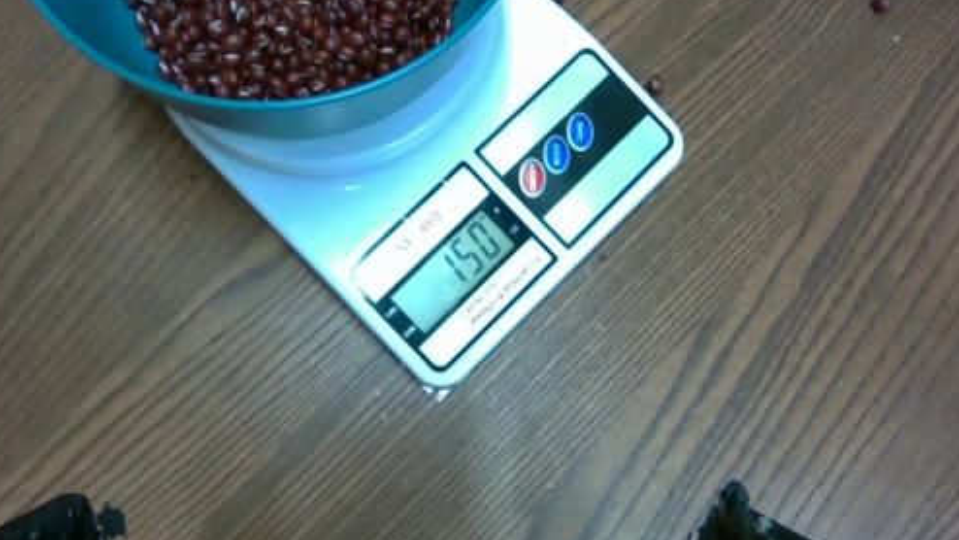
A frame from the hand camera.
narrower than 0.009 m, the display near (470, 255)?
1) Yes 2) No
2

How much is the distance from the display near (470, 255) to the scale near (443, 208)?
1) 0.01 m 2) 0.02 m
2

From the camera, how far is the display near (470, 255)?
1) 0.09 m 2) 0.15 m 3) 0.25 m 4) 0.05 m
3

Depth estimate for the scale near (443, 208), please.
1) 0.06 m 2) 0.03 m 3) 0.12 m 4) 0.25 m
4

What's the overall length of the display near (470, 255)?
1) 0.03 m 2) 0.05 m 3) 0.10 m 4) 0.01 m
2

